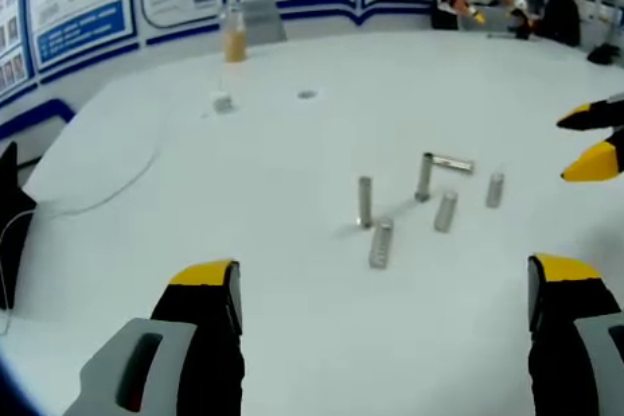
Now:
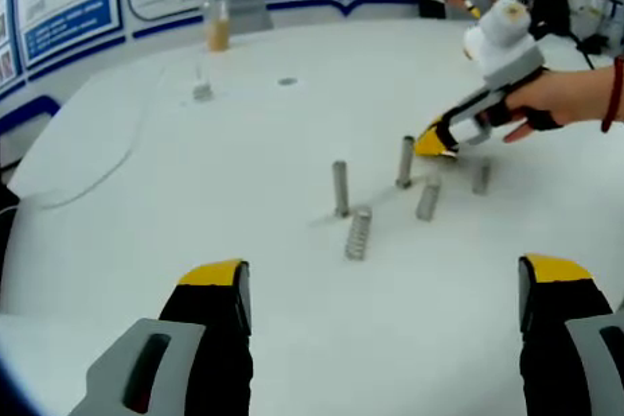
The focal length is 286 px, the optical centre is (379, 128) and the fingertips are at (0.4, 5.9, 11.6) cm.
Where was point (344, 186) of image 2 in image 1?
[369, 200]
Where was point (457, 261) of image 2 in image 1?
[472, 269]
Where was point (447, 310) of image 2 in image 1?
[461, 314]
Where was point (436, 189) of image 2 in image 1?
[452, 201]
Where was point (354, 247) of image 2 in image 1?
[377, 256]
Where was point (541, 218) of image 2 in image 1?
[550, 227]
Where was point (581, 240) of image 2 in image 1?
[588, 246]
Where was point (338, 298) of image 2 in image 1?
[360, 304]
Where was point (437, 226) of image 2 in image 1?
[453, 237]
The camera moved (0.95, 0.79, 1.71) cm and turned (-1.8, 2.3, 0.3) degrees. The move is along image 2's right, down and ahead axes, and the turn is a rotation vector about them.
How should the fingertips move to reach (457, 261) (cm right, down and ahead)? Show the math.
Match in image 1: (472, 269)
Lens distortion: too large to triangulate
Depth by eye ≈ 21.6 cm
Right of the camera ≈ 6.6 cm
Down from the camera ≈ 11.2 cm
Offset = (right, down, depth) - fingertips = (6.6, 11.2, 21.6) - (0.4, 5.9, 11.6) = (6.2, 5.3, 10.0) cm
Would the fingertips close on that exact spot? no
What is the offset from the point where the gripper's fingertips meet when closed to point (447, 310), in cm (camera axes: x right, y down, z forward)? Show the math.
Match in image 1: (461, 314)
Lens distortion: too large to triangulate
Depth by eye ≈ 17.8 cm
Right of the camera ≈ 5.1 cm
Down from the camera ≈ 13.6 cm
Offset = (right, down, depth) - fingertips = (5.1, 13.6, 17.8) - (0.4, 5.9, 11.6) = (4.7, 7.7, 6.2) cm
Would the fingertips close on that exact spot? no
